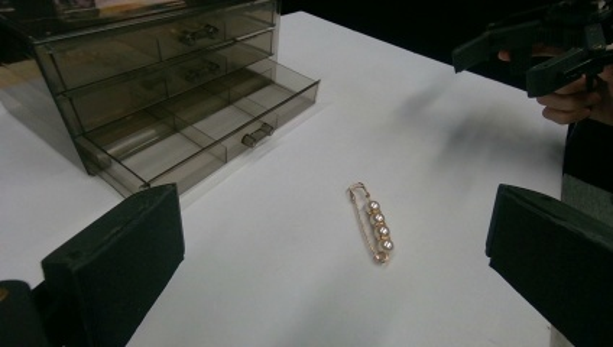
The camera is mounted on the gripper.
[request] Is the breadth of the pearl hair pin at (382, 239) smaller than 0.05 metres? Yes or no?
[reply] Yes.
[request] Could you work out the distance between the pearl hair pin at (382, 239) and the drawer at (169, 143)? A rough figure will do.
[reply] ~0.20 metres
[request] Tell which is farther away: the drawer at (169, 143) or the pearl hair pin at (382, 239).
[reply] The more distant is the drawer.
